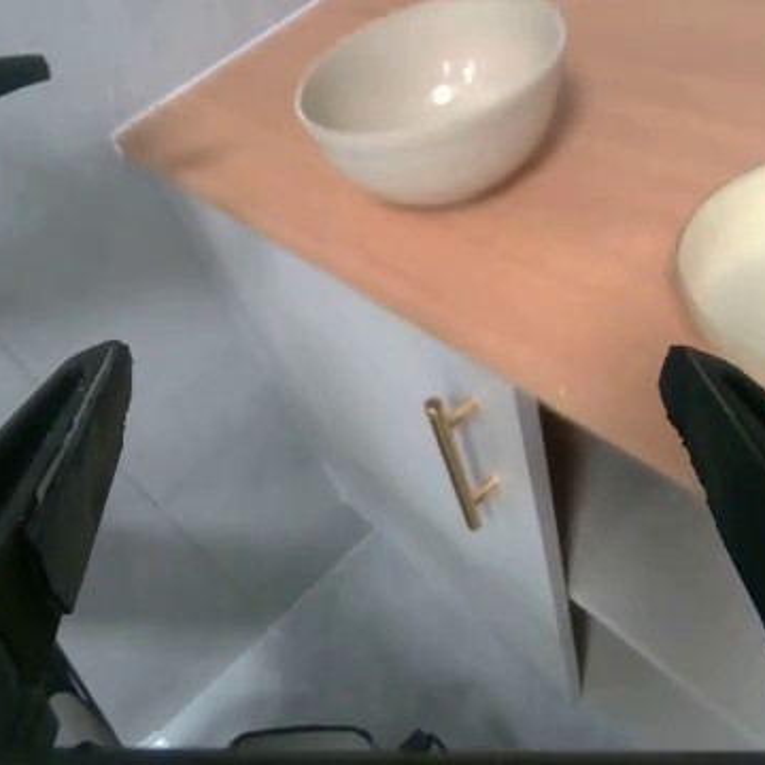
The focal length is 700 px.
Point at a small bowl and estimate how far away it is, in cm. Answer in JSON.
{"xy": [426, 96], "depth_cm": 44.3}
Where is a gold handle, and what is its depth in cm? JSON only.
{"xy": [445, 421], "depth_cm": 40.6}
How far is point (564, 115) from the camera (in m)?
0.441
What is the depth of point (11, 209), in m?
0.582
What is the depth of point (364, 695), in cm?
100.8
